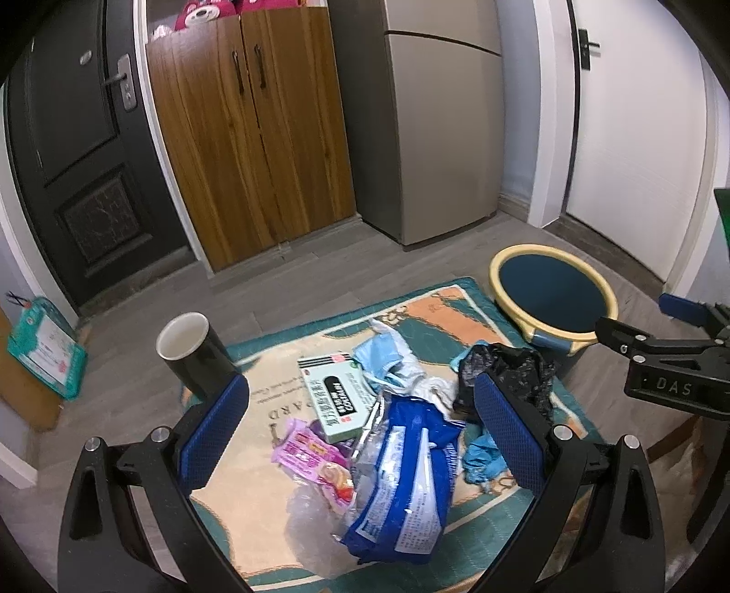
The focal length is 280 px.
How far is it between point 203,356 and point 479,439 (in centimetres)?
32.9

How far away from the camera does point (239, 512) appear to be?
22.5cm

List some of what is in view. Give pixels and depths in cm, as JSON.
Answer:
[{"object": "trash", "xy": [402, 474], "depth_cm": 20.1}]

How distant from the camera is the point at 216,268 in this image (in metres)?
0.897

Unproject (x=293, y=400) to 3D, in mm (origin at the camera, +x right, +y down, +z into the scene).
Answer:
(-89, 134, 344)

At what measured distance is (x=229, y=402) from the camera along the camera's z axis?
89mm

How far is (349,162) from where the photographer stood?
0.944 m

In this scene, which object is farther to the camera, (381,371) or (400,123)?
(400,123)

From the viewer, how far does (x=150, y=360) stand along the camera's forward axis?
2.367 feet

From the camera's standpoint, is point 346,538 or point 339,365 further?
point 339,365

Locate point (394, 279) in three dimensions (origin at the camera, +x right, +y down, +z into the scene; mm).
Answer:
(105, -60, 885)

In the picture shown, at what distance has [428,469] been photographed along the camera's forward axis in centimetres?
20.1

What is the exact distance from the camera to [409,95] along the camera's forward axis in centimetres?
65.1

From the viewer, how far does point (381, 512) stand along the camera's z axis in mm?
173

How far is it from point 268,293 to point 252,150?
1.551 feet

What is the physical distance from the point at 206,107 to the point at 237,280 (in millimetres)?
615

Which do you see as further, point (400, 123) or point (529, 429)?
point (400, 123)

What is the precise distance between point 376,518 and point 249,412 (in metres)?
0.232
